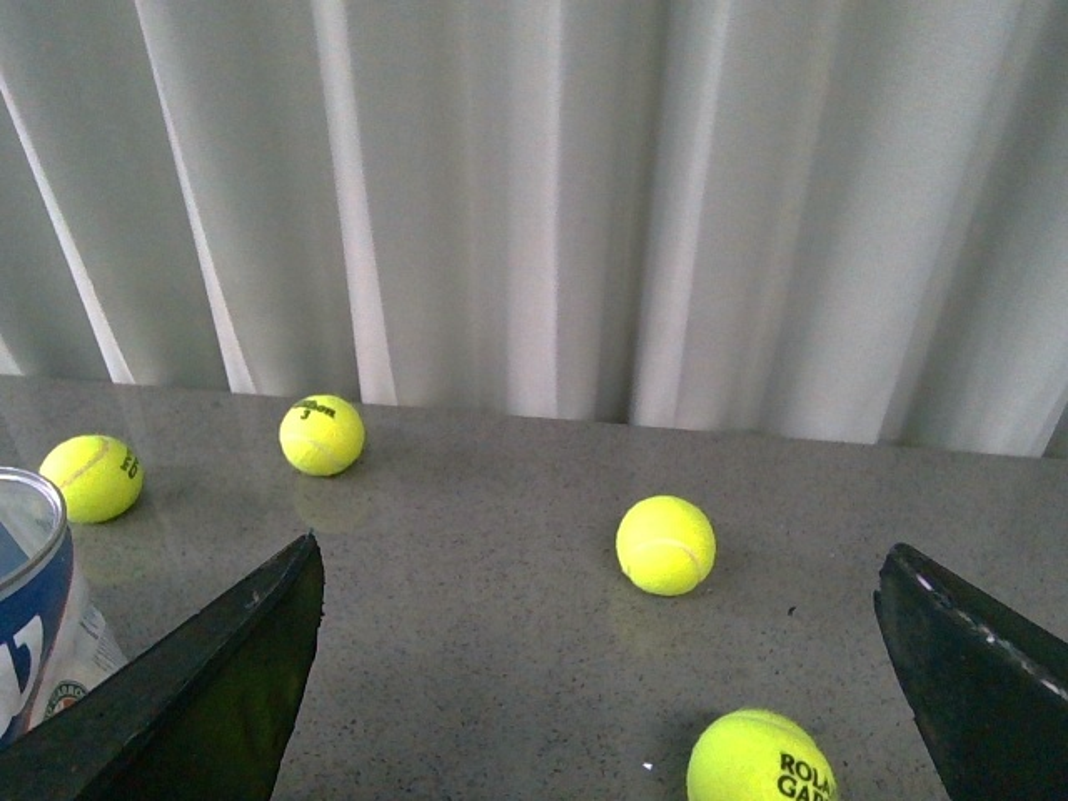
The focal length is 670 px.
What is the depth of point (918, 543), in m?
0.524
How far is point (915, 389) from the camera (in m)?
0.665
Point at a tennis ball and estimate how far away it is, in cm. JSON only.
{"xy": [664, 538], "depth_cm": 44.5}
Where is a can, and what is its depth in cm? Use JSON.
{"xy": [50, 621], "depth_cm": 22.4}
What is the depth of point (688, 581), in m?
0.450
